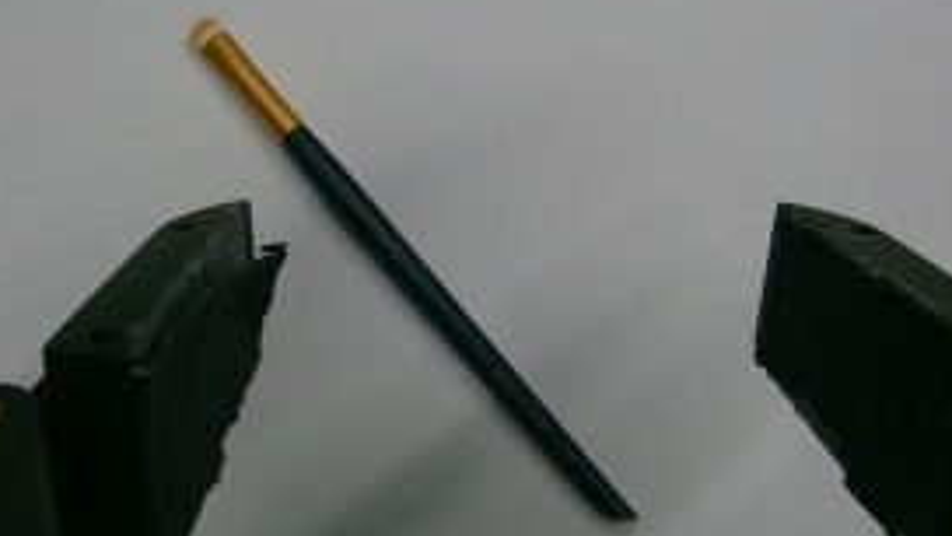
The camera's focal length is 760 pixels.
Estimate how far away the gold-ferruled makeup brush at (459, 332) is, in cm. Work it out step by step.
Real size ≈ 15.7 cm
Edges: (197, 25), (620, 521)
Size in the image = √((620 - 197)² + (521 - 25)²) = 652 px
Depth = focal length · real size / size in the image = 760 · 15.7 / 652 = 18.3 cm
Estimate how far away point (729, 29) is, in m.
0.217
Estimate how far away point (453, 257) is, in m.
0.174
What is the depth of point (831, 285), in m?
0.089
